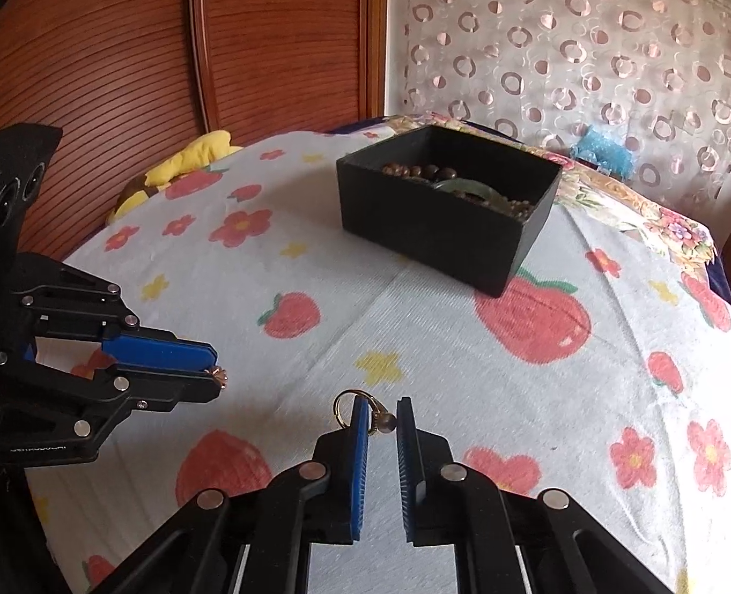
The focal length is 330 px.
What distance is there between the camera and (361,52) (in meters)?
1.07

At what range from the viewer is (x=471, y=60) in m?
1.59

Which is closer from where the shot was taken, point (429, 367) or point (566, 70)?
point (429, 367)

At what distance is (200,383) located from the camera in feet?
0.44

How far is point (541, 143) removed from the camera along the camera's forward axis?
5.484 feet

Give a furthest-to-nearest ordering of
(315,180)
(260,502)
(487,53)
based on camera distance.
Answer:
(487,53) → (315,180) → (260,502)

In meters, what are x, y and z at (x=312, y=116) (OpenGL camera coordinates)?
(-0.198, 0.666, -1.073)

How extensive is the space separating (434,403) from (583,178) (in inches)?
49.67

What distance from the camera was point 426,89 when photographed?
189.9 cm

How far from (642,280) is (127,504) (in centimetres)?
37.9

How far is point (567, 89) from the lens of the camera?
1.35 metres

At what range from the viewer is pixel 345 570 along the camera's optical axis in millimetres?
93

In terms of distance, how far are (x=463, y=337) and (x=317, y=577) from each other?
0.450 feet

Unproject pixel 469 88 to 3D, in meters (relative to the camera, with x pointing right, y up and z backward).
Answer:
(0.632, 1.344, -1.725)

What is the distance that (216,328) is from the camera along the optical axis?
182 millimetres

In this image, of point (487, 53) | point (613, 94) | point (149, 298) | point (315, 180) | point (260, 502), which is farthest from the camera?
point (487, 53)

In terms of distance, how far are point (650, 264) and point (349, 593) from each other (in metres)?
0.34

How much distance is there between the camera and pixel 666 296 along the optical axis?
19.1 cm

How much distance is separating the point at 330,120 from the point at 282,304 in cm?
119.0

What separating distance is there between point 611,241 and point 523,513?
0.28 meters

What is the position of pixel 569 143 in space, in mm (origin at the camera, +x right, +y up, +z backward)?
(1200, 959, -1553)

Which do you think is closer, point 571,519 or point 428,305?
point 571,519

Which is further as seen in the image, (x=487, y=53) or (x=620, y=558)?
(x=487, y=53)
